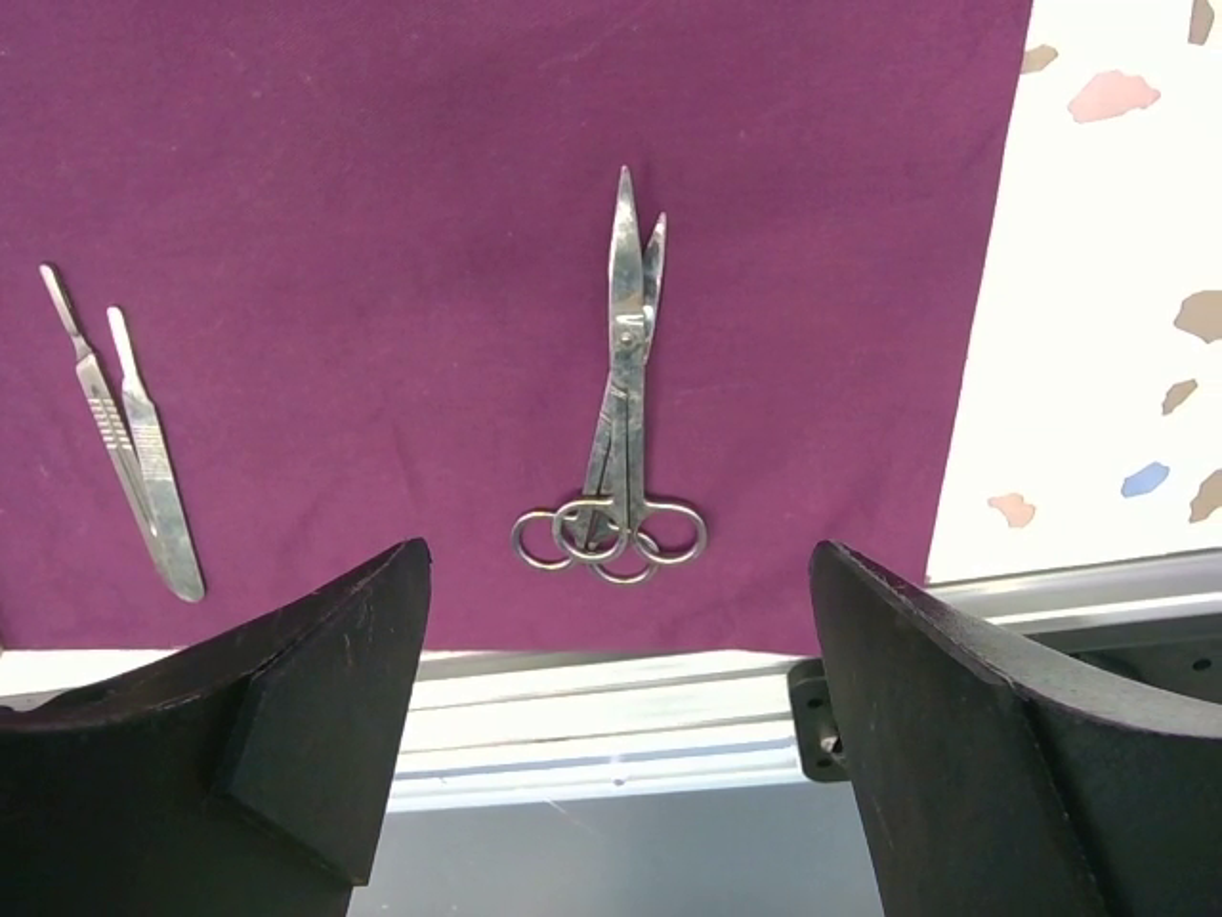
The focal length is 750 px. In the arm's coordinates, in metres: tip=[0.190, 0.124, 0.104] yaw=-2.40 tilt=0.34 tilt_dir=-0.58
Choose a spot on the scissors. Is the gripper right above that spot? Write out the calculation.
Scissors: at (623, 365)
Where the gripper would land: (648, 371)
Gap right in the image ≈ -0.008 m
Gap up in the image ≈ 0.002 m
Image right, in the arm's axes = (cos(yaw), sin(yaw)) = (cos(-2.40), sin(-2.40)) = (-0.737, -0.675)
Image up, in the arm's axes = (-sin(yaw), cos(yaw)) = (0.675, -0.737)
Move = gap right × image right + gap up × image up = -0.008 × (-0.737, -0.675) + 0.002 × (0.675, -0.737) = (0.007, 0.004) m
Goal = tip + move = (0.190, 0.124) + (0.007, 0.004) = (0.197, 0.128) m
Length of the move = √(0.007² + 0.004²) = 0.008 m
Lined up (within 0.02 m)? 0.008 < 0.02, so yes
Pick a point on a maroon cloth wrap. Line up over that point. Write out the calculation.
Maroon cloth wrap: at (344, 191)
Where the gripper would land: (648, 371)
Gap right in the image ≈ -0.086 m
Gap up in the image ≈ 0.051 m
Image right, in the arm's axes = (cos(yaw), sin(yaw)) = (cos(-2.40), sin(-2.40)) = (-0.737, -0.675)
Image up, in the arm's axes = (-sin(yaw), cos(yaw)) = (0.675, -0.737)
Move = gap right × image right + gap up × image up = -0.086 × (-0.737, -0.675) + 0.051 × (0.675, -0.737) = (0.098, 0.020) m
Goal = tip + move = (0.190, 0.124) + (0.098, 0.020) = (0.288, 0.144) m
Length of the move = √(0.098² + 0.020²) = 0.100 m
Lined up before the move (within 0.02 m)? 0.100 ≥ 0.02, so no
